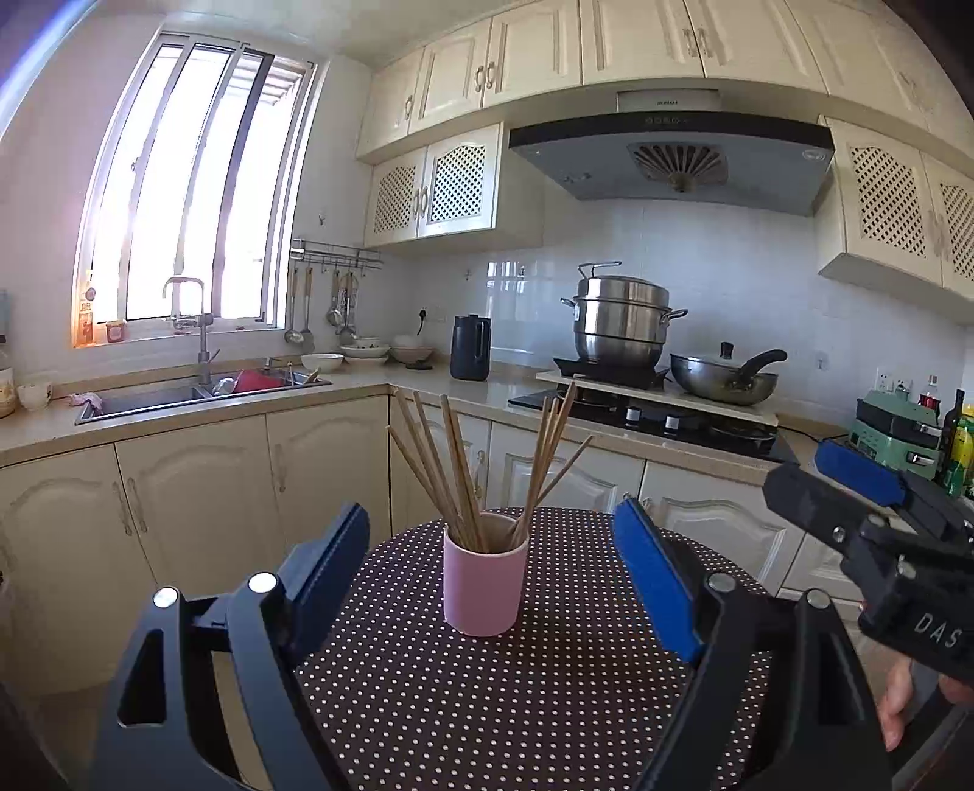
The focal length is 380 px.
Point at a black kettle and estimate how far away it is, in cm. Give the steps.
Pixel: (470, 347)
Opposite edges: (451, 346), (491, 349)
Span in the image = √((491 - 451)² + (349 - 346)²) = 40 px
Actual span ≈ 14.0 cm
Distance from the camera = focal length × actual span / span in the image = 380 × 14.0 / 40 = 133.0 cm
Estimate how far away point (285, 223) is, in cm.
126.6
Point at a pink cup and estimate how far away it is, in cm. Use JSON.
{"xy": [486, 575], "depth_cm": 30.6}
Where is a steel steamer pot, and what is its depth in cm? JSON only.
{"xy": [621, 323], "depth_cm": 93.1}
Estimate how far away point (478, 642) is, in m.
0.322
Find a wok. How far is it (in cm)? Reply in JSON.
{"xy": [725, 378], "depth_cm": 74.1}
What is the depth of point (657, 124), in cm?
63.9
